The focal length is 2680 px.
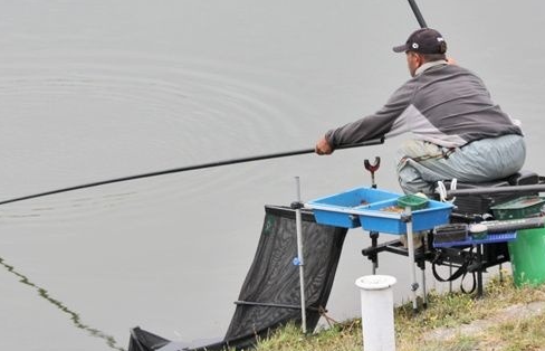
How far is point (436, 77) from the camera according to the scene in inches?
510

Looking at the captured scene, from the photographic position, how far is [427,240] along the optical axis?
40.4 ft

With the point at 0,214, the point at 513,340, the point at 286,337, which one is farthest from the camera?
the point at 0,214

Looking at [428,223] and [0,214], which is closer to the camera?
[428,223]

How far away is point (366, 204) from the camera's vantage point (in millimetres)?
12851

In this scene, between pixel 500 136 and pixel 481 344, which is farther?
pixel 500 136

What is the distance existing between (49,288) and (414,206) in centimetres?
446

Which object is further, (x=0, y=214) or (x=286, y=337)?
(x=0, y=214)

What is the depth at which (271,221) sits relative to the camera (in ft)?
42.1

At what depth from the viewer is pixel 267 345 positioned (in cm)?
1209

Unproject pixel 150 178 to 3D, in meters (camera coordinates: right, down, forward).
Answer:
(-0.87, 0.02, 19.02)

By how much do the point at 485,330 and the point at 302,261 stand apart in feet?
5.82

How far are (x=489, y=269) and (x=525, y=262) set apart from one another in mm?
2584

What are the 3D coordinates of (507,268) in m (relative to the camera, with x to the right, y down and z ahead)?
(1.27, 0.50, 14.47)

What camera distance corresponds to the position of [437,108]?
504 inches

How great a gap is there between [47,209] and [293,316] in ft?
19.6

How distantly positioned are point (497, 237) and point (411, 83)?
1304 millimetres

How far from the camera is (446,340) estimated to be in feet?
34.7

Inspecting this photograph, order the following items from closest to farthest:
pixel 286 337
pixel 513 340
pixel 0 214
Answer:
pixel 513 340
pixel 286 337
pixel 0 214

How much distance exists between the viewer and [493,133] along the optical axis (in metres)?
12.6

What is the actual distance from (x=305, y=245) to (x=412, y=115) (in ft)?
2.87

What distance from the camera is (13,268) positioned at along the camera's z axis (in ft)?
53.9

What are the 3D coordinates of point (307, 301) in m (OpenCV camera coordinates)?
(0.16, 0.58, 12.43)
